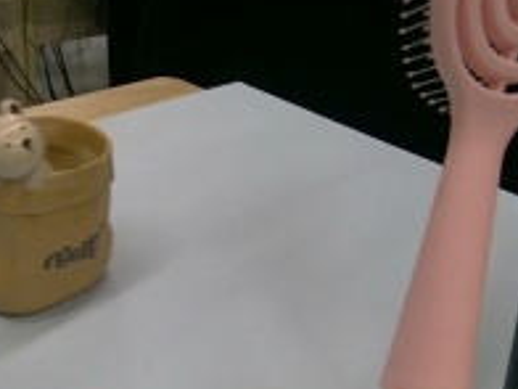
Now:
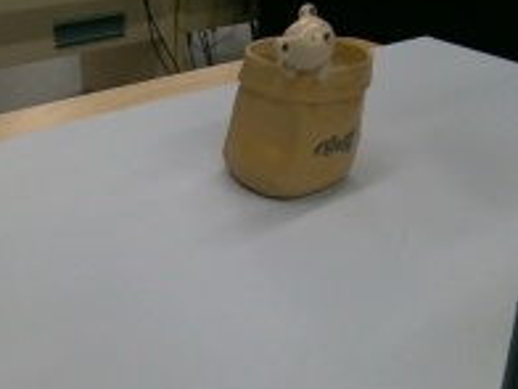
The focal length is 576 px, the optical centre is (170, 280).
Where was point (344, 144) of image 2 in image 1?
[86, 251]
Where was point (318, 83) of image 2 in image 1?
[31, 193]
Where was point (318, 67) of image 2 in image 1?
[26, 176]
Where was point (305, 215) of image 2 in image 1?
[39, 338]
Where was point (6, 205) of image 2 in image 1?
out of view
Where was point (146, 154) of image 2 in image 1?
out of view
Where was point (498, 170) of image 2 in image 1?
[274, 259]
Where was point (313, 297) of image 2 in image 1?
out of view
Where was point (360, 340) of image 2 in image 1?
out of view
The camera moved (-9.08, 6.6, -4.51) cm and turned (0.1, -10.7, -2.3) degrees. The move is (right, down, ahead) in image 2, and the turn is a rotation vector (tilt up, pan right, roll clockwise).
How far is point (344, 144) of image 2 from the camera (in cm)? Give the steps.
In image 1: (86, 251)
Lens distortion: small
Corrected for the turn = (86, 251) rotated by (-0.1, 10.7, 2.3) degrees = (195, 251)
Parallax in x = 195 − 344 = -149 px
Pixels from centre = 195 − 170 = 25 px
Depth = (focal length × move right − pixels from centre × move ahead) / parallax = (576 × (-9.08) − 25 × (-4.51)) / (-149) = (-5230.08 − (-112.75)) / (-149) = -5117.33 / (-149) = 34.3 cm
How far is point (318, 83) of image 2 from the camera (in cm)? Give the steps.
In image 1: (31, 193)
Lens distortion: small
Corrected for the turn = (31, 193) rotated by (-0.1, 10.7, 2.3) degrees = (145, 193)
Parallax in x = 145 − 318 = -173 px
Pixels from centre = 145 − 170 = -25 px
Depth = (focal length × move right − pixels from centre × move ahead) / parallax = (576 × (-9.08) − (-25) × (-4.51)) / (-173) = (-5230.08 − 112.75) / (-173) = -5342.83 / (-173) = 30.9 cm
